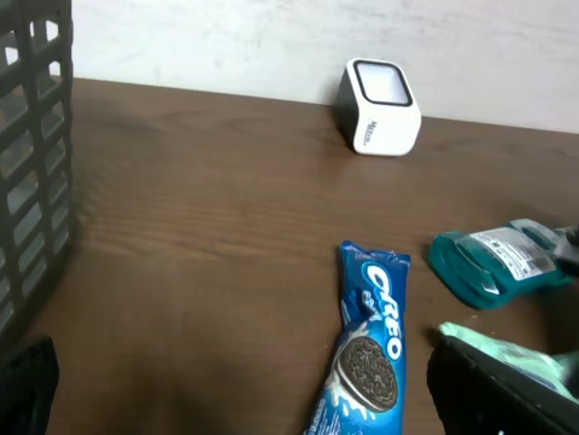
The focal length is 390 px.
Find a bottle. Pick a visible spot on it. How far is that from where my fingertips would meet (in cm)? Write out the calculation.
Where the fingertips would meet: pixel (236, 356), depth ≈ 9.5 cm
Bottle: pixel (493, 265), depth ≈ 33.4 cm
Forward = object depth − fingertip depth = 33.4 − 9.5 = 23.9 cm
Right of the fingertips ≈ 21.9 cm
Down from the fingertips ≈ 0.7 cm
Distance = √(forward² + right² + down²) = √(23.9² + 21.9² + 0.7²) = 32.4 cm
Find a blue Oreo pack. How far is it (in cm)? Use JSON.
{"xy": [360, 409], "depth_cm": 23.2}
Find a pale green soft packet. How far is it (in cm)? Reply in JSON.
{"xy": [544, 367], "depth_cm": 27.8}
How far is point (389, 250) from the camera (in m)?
0.383
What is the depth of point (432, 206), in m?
0.451
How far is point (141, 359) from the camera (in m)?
0.264
